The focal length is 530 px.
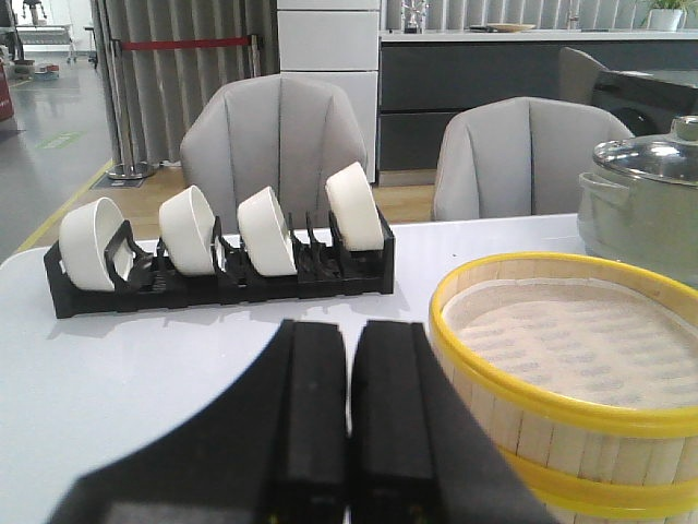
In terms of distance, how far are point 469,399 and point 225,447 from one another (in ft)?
1.003

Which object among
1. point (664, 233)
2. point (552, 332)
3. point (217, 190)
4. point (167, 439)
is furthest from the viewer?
point (217, 190)

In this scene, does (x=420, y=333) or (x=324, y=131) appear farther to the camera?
(x=324, y=131)

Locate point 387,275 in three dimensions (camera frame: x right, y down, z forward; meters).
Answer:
(0.047, 0.048, 0.673)

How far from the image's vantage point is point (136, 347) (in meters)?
0.574

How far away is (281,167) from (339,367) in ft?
4.726

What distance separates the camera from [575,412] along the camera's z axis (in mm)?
301

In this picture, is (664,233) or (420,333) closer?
(420,333)

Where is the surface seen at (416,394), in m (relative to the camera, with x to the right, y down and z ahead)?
(0.011, 0.025, 0.086)

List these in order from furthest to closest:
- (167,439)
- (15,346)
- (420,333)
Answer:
(15,346)
(420,333)
(167,439)

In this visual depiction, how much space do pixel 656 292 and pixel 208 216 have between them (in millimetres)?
514

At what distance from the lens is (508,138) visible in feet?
3.577

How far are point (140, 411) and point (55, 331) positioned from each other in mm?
192

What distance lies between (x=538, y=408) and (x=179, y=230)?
0.453m

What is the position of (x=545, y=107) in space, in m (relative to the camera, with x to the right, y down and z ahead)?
(0.408, -0.271, 1.121)

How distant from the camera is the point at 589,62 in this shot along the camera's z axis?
2504mm

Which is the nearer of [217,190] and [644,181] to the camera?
[644,181]

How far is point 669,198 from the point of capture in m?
0.653

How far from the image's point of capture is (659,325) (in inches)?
17.38

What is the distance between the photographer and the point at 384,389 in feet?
0.286

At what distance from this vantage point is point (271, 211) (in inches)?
24.62

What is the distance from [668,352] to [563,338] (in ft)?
0.247

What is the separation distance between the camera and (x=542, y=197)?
1107 millimetres
